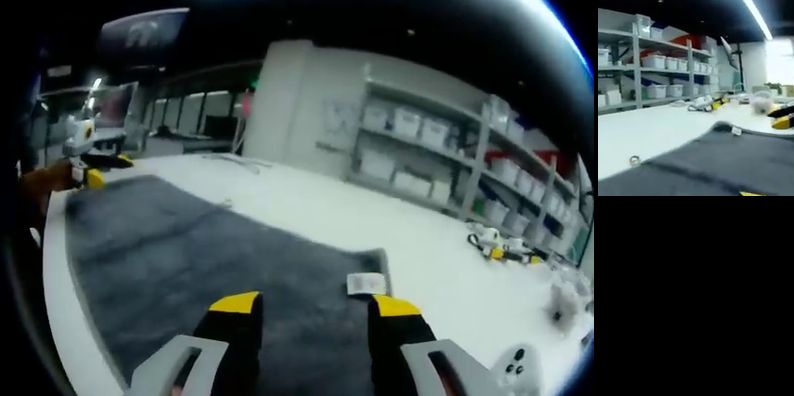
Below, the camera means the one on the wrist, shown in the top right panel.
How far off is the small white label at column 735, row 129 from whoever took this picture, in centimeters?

around 52.6 cm

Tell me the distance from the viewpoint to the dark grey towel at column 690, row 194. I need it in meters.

around 0.217 m

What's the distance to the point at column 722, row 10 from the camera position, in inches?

around 143.2 in

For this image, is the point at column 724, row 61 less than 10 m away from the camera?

yes

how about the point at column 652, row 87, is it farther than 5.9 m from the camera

no

